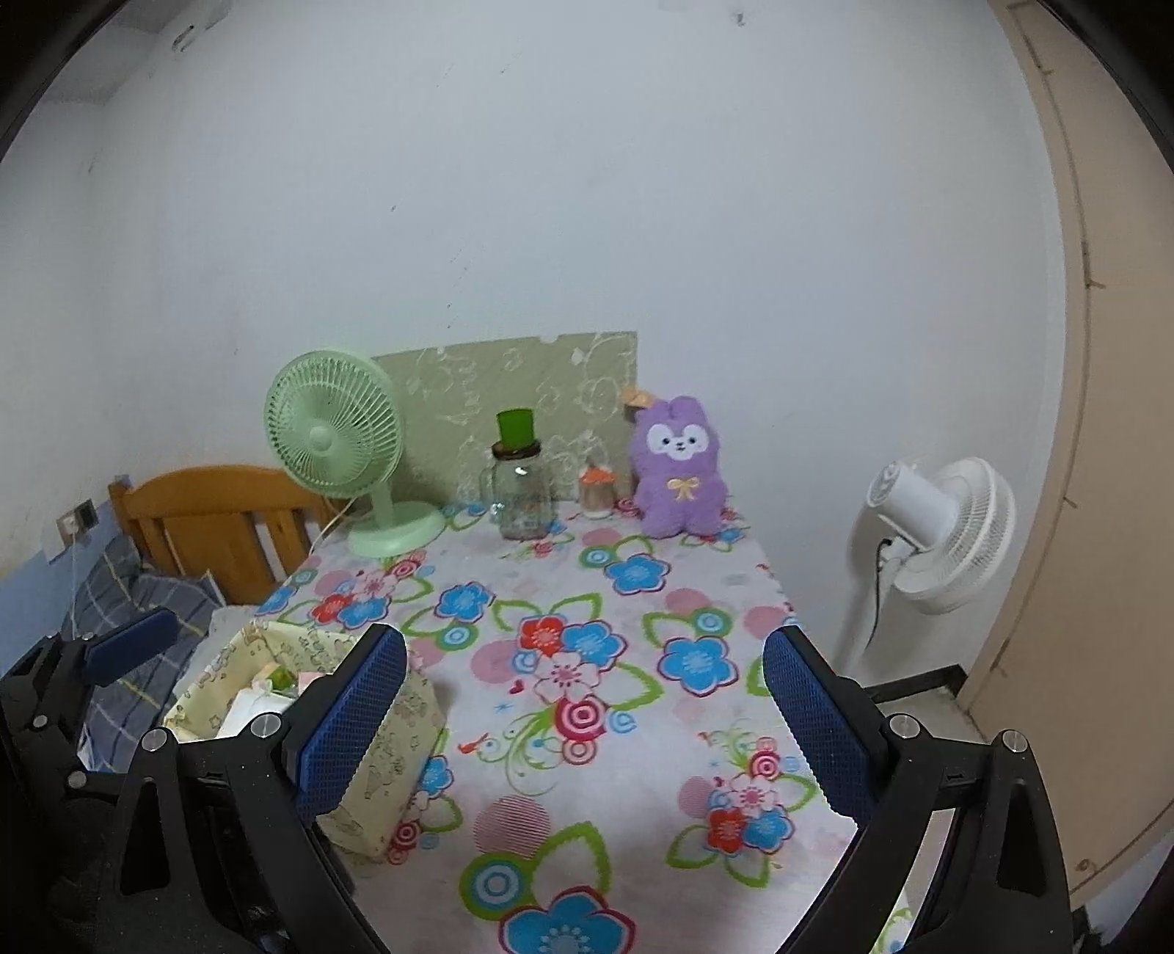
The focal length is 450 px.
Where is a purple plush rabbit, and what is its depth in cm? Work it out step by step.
Location: (674, 442)
Edge pixels: (636, 472), (716, 463)
Apparent size = sqrt((716 - 636)^2 + (472 - 463)^2) = 81 px
Real size: about 12.1 cm
Distance = focal length * real size / apparent size = 450 * 12.1 / 81 = 67.2 cm
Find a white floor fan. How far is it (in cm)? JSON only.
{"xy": [952, 521], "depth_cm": 56.1}
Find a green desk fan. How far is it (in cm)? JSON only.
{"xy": [332, 419], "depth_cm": 51.2}
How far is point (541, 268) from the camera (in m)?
0.636
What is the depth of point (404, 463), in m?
0.783
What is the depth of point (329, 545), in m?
0.690
